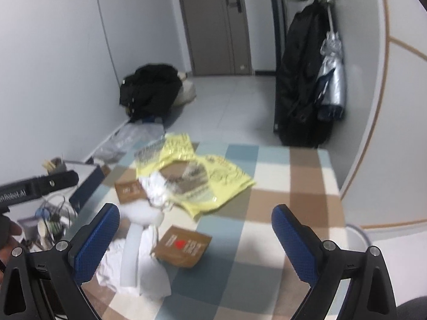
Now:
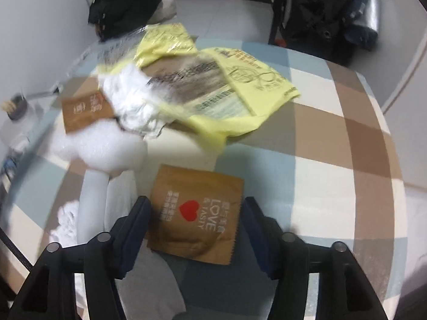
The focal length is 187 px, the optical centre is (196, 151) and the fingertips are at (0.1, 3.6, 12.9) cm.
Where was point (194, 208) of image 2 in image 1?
[182, 243]
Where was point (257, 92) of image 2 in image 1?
[222, 187]
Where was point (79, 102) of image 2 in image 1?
[126, 186]
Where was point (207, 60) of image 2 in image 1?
[199, 167]
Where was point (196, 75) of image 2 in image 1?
[191, 177]
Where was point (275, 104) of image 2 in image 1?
[232, 193]
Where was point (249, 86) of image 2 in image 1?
[218, 183]
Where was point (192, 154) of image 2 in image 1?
[186, 220]
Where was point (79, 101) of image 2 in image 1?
[126, 186]
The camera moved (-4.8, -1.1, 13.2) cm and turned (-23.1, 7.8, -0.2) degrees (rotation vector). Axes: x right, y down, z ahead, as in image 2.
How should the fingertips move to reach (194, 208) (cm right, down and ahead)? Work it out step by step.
Match in image 1: (182, 243)
Lens distortion: too large to triangulate
Depth by eye: about 10.9 cm
Right of the camera = (x - centre x) * depth / focal length = (194 - 196) * 10.9 / 187 = -0.1 cm
Down from the camera = (y - centre y) * depth / focal length = (208 - 151) * 10.9 / 187 = 3.3 cm
From the fingertips = (right, down, depth) - fingertips = (-0.1, 3.3, 10.9) - (0.1, 3.6, 12.9) = (-0.2, -0.3, -2.0) cm
Would the fingertips close on that exact spot? yes
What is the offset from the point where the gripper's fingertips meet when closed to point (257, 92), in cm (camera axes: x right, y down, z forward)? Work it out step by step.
Match in image 1: (222, 187)
Lens distortion: too large to triangulate
Depth by eye: about 14.1 cm
Right of the camera: about 5.0 cm
Down from the camera: about -4.8 cm
From the fingertips = (right, down, depth) - fingertips = (5.0, -4.8, 14.1) - (0.1, 3.6, 12.9) = (4.9, -8.4, 1.2) cm
Would the fingertips close on that exact spot? no
